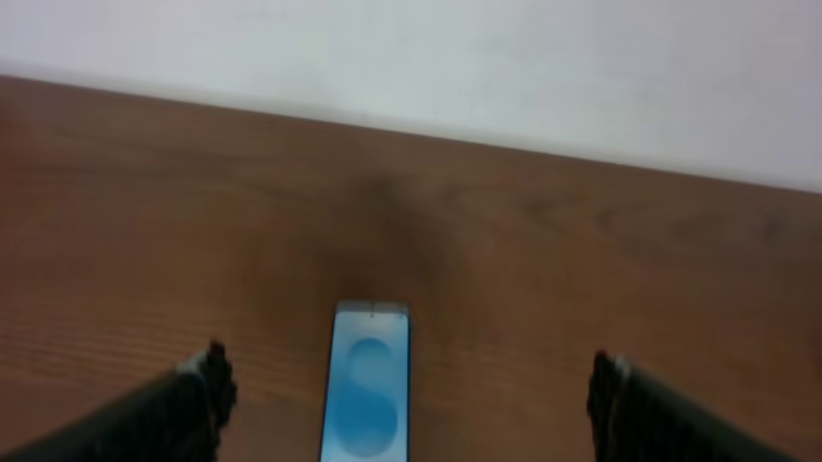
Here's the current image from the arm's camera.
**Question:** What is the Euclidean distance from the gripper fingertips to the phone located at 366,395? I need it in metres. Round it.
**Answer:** 0.30 m.

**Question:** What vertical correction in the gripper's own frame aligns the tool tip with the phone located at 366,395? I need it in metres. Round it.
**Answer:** Down: 0.22 m.

